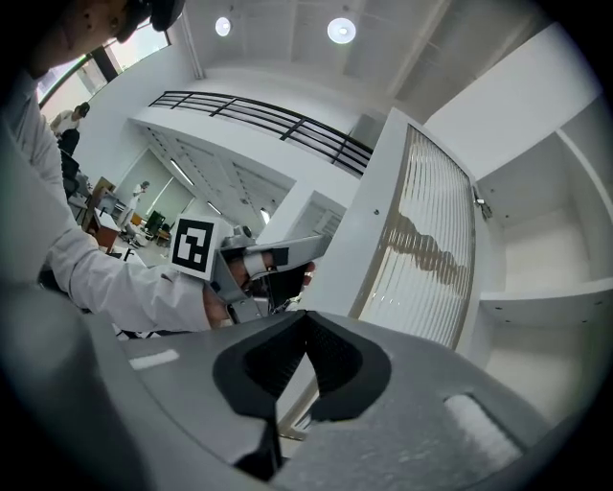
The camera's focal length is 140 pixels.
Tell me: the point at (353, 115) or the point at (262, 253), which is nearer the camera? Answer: point at (262, 253)
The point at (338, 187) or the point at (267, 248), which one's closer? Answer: point at (267, 248)
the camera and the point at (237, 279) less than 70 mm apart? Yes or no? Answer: no
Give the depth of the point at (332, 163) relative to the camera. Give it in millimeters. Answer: 1828
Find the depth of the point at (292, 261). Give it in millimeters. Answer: 152
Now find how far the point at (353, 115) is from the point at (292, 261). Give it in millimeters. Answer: 3678
